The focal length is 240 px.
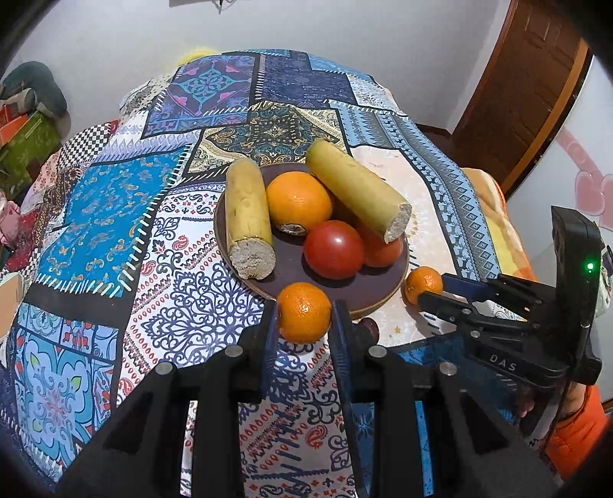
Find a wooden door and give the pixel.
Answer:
(529,95)

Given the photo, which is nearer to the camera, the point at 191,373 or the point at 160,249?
the point at 191,373

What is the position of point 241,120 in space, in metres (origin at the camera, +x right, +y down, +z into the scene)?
(-0.111, -0.210, 0.340)

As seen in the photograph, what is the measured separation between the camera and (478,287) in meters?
0.171

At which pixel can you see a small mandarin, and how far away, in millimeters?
[305,312], 119 millimeters

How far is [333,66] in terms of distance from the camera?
1.556 feet

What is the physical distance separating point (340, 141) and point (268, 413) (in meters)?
0.365

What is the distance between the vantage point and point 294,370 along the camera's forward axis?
14.9 cm

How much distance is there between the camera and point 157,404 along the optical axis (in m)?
0.046

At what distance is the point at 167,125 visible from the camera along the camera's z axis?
32.1 cm

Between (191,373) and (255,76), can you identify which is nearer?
(191,373)

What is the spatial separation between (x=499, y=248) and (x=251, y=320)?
33.8cm

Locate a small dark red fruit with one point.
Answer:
(370,327)

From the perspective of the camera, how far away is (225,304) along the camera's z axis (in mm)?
172

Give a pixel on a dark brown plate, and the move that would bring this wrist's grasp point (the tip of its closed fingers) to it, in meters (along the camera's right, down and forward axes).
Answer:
[337, 289], offset (0.026, 0.001, 0.067)

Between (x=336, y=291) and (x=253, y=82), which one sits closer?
(x=336, y=291)

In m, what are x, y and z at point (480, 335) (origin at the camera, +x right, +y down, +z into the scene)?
(0.110, 0.057, 0.113)

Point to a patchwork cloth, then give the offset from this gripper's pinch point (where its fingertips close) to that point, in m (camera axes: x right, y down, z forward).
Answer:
(115, 230), offset (-0.207, -0.053, 0.061)

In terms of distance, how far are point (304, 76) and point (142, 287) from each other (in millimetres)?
512

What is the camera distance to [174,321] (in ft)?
0.510

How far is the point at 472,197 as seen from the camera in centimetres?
28.0

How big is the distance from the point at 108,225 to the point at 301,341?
24.3 cm
